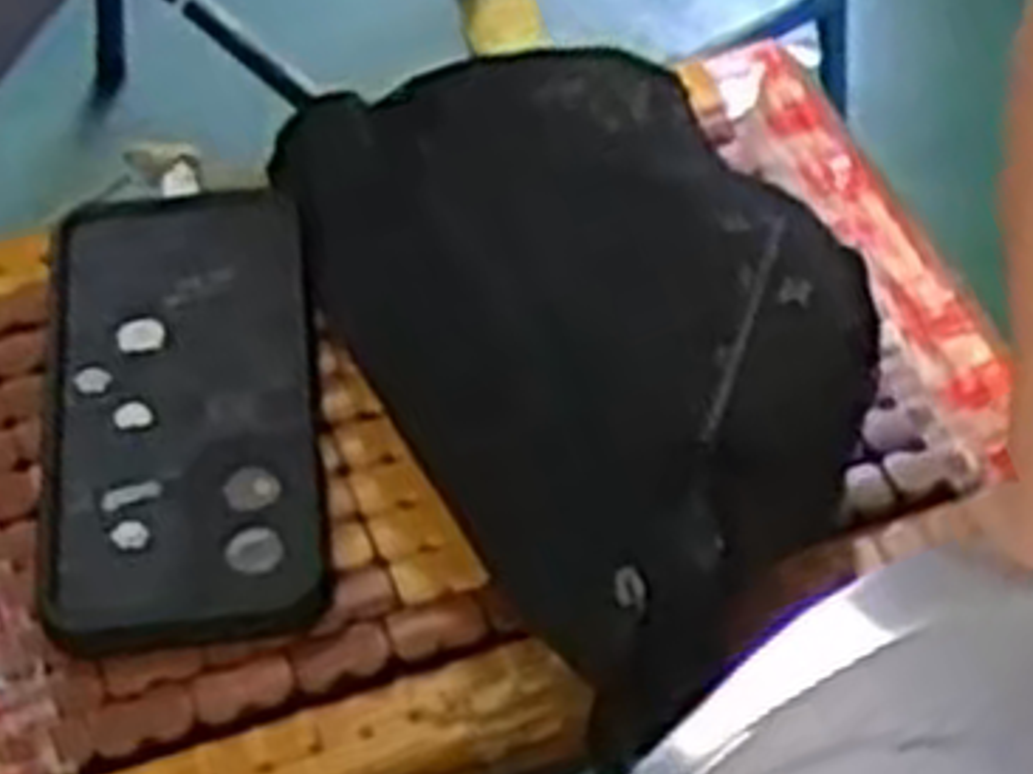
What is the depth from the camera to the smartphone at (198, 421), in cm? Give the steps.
Edges: (154, 199), (190, 647)
Actual size across the line of sight ≈ 13.4 cm
Size in the image = √((190 - 154)² + (647 - 199)²) = 449 px
Focal length ≈ 2120 px
Depth = focal length · actual size / size in the image = 2120 · 13.4 / 449 = 63.3 cm
